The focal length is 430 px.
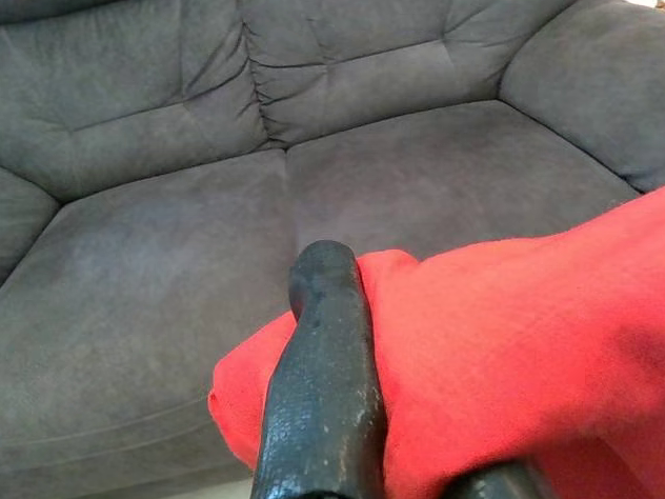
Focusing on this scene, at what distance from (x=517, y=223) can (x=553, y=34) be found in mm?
474

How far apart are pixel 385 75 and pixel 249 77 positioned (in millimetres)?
267

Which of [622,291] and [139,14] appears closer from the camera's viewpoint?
[622,291]

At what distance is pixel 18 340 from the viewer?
0.57 metres

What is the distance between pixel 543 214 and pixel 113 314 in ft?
1.91

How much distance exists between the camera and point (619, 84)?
24.68 inches

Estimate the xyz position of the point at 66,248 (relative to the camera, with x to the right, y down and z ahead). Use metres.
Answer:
(-0.437, -0.001, 0.703)

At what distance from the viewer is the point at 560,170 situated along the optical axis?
616 mm

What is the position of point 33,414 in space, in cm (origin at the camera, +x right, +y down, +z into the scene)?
(-35.9, 19.8, 51.4)

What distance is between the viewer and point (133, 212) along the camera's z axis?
0.75 m

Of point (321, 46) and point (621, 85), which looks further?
point (321, 46)

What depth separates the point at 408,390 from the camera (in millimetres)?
56

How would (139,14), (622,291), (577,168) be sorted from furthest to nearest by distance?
1. (139,14)
2. (577,168)
3. (622,291)

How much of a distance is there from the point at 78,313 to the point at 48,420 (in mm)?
135

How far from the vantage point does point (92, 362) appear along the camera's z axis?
0.53 metres

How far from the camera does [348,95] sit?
33.21 inches

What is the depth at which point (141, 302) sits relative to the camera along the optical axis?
57.1 cm

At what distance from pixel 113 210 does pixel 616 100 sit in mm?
840

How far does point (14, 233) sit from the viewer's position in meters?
0.75

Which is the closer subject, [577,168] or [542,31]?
[577,168]

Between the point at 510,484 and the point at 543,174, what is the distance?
64.2cm

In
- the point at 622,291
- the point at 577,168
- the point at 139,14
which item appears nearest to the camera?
the point at 622,291

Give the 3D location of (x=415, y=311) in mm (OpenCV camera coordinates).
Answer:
(13, 9, 66)
